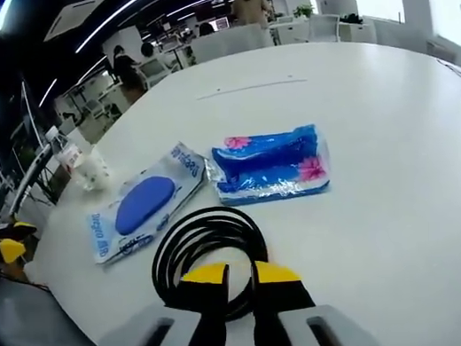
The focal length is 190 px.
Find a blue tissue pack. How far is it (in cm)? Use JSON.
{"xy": [268, 167], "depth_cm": 21.3}
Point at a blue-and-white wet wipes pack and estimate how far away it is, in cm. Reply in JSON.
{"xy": [182, 166], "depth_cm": 25.5}
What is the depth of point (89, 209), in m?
0.297
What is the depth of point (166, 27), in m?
2.411
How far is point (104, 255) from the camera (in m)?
0.192
